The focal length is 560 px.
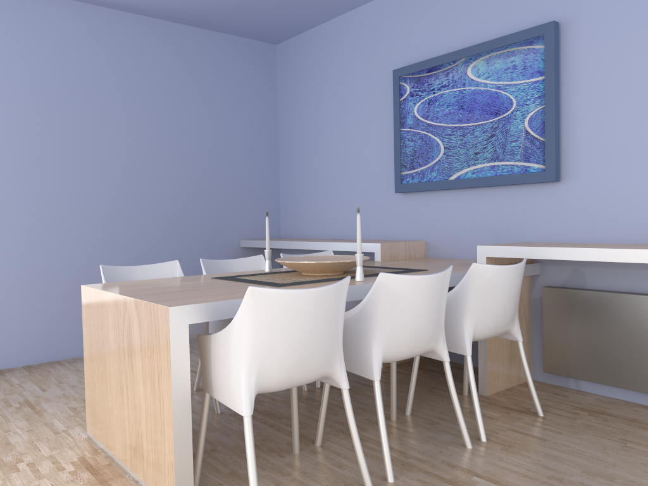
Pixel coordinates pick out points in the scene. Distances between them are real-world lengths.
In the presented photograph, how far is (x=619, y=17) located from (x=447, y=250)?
1707mm

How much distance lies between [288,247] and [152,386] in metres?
2.61

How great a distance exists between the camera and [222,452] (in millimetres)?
2439

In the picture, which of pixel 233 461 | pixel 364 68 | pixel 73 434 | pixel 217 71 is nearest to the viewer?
pixel 233 461

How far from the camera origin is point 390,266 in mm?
3364

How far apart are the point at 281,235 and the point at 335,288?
352 cm

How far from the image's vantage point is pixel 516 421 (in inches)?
107

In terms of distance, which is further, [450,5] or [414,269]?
[450,5]

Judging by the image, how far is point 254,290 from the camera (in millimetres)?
1799

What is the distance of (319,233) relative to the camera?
498cm

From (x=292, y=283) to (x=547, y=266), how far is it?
1.68 metres

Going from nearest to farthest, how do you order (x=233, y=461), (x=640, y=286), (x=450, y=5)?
(x=233, y=461) → (x=640, y=286) → (x=450, y=5)

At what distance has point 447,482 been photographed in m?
2.12

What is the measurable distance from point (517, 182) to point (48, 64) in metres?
3.41

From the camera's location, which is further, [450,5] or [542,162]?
[450,5]

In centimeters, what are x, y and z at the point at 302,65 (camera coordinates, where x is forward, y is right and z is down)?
(508, -20, -161)

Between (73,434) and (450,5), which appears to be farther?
(450,5)

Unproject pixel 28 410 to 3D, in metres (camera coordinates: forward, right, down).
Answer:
(3.06, -1.61, 0.91)

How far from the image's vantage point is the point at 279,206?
5.43 meters

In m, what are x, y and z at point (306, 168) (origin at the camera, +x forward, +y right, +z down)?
(5.09, -0.16, -0.68)

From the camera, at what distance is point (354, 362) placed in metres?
2.30

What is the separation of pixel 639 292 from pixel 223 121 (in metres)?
3.57

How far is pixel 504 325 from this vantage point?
2719mm
